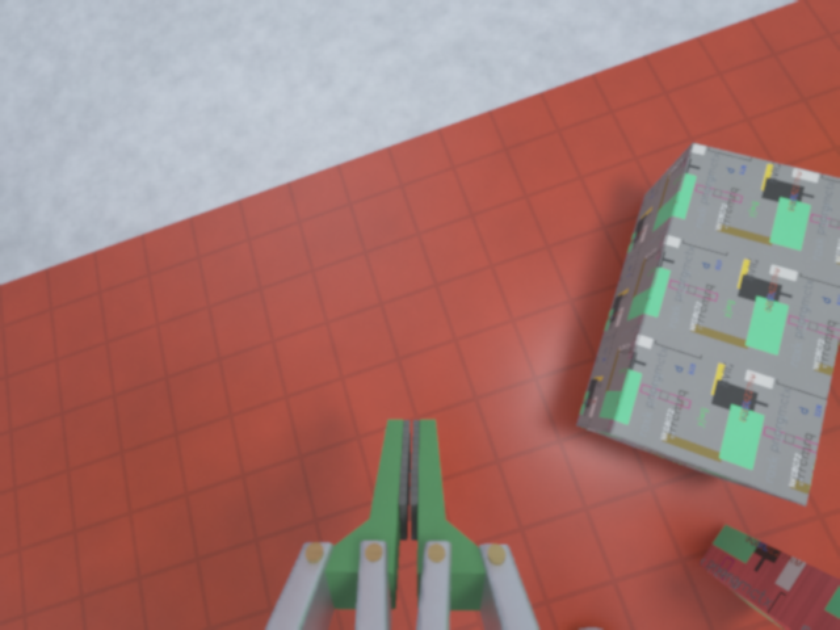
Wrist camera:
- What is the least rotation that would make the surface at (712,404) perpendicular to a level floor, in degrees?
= 90
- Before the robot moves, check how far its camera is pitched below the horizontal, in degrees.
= 77
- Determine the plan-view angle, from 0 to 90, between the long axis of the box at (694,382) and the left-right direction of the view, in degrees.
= 69
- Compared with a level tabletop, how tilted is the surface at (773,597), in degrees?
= 90
